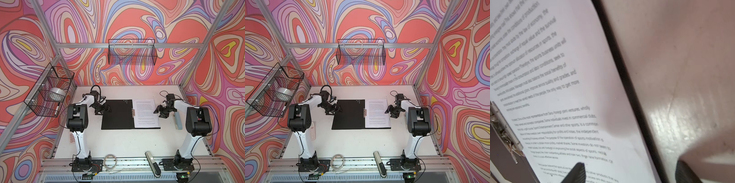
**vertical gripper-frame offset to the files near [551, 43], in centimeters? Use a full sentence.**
The gripper's vertical error to the files near [551, 43], expressed in its own frame, is 6.5 centimeters up.

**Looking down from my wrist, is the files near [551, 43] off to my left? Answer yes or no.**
yes

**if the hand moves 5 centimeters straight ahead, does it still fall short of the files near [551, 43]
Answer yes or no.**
no

